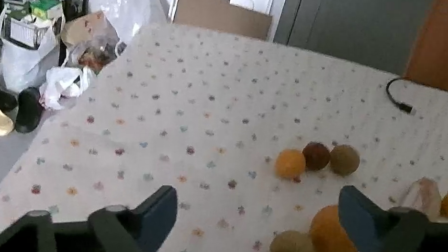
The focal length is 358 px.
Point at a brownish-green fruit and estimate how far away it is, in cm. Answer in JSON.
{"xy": [343, 159], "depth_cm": 30.9}
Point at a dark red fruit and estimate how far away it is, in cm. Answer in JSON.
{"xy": [316, 155], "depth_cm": 30.2}
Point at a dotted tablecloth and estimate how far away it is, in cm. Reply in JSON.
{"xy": [177, 124], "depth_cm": 31.4}
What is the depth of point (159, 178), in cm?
25.4
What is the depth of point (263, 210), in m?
0.256
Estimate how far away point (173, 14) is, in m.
1.680
